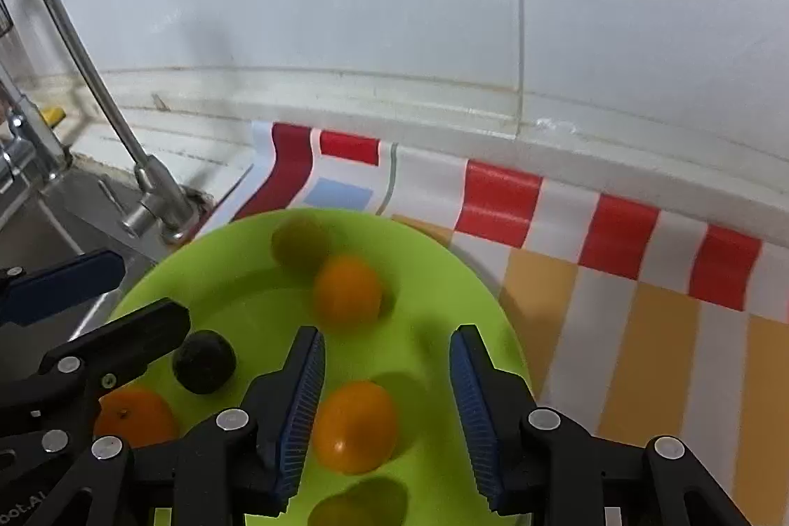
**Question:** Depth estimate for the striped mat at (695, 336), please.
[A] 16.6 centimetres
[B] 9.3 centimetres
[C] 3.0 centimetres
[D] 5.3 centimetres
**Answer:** A

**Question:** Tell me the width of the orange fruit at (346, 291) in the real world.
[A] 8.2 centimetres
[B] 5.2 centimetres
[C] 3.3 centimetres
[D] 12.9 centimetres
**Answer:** C

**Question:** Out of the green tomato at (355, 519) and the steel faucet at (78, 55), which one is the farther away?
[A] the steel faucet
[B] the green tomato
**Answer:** A

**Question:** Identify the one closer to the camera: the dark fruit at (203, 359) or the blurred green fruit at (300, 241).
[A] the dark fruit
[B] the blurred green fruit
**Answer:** A

